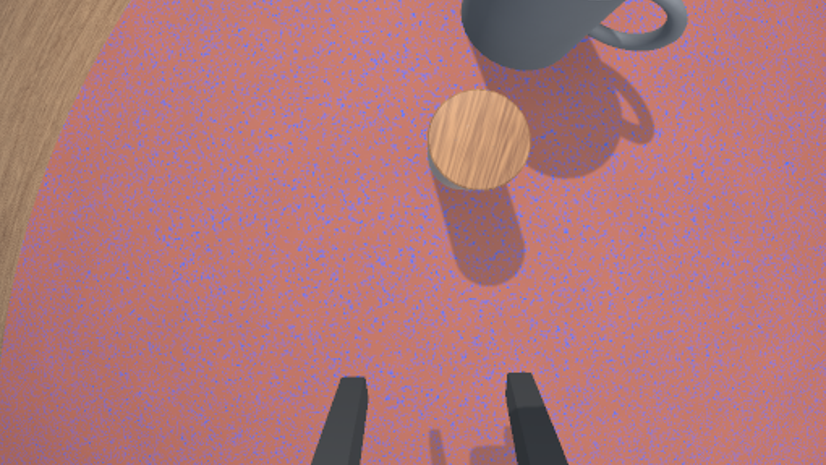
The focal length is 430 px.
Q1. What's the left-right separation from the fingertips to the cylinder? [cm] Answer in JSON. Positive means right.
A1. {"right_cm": 1.7}

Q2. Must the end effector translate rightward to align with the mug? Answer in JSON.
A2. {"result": true}

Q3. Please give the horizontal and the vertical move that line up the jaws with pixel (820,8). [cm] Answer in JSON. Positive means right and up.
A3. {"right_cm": 32.8, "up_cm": 18.4}

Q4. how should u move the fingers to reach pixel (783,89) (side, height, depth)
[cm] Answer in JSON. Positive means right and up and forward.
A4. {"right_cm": 26.1, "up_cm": 9.8, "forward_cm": 17.6}

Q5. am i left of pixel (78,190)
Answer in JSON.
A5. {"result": false}

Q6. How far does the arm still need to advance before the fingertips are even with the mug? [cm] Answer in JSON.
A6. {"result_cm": 9.5}

